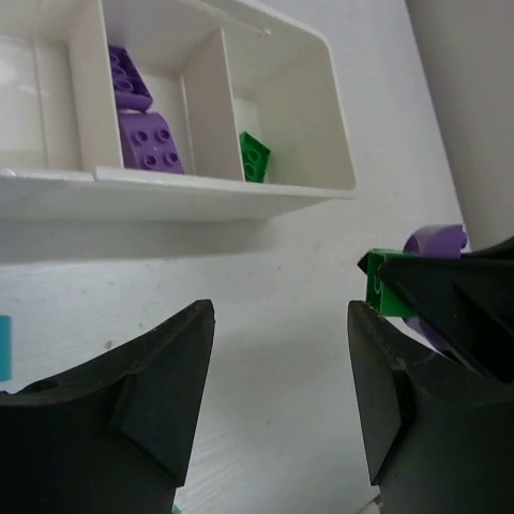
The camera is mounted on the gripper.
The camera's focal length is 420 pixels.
Q1. If the green lego @ (255, 154) were moved halfway toward the purple lego @ (148, 147), would it then be right of the purple lego @ (148, 147) in the camera's view?
A1. Yes

Q2. To slide the purple lego @ (148, 147) away from the green lego @ (255, 154), which way do I push it, right or left, from the camera's view?
A2. Left

